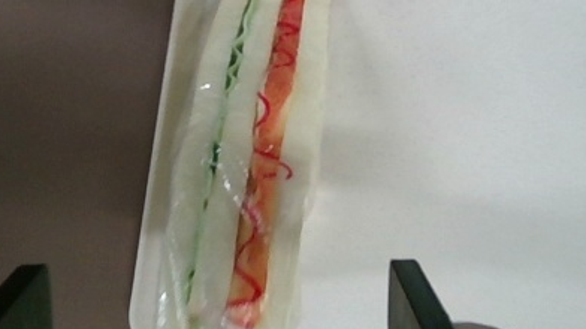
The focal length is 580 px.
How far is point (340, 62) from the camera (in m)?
0.265
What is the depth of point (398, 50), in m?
0.262
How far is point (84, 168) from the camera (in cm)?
30.0
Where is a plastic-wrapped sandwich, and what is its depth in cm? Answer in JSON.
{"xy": [242, 175], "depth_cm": 21.3}
